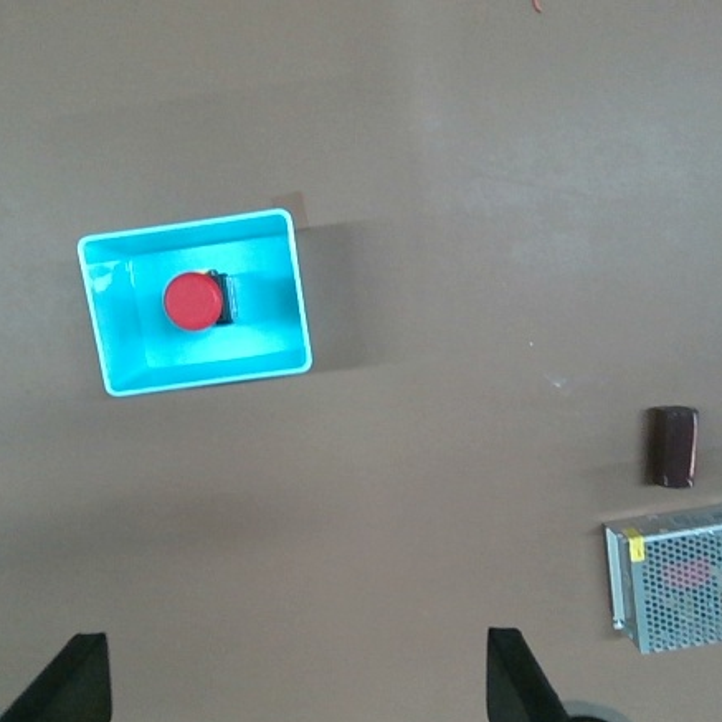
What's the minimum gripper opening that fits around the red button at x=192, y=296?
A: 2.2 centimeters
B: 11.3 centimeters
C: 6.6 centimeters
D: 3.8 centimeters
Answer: D
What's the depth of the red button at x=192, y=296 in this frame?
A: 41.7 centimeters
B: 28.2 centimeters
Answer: A
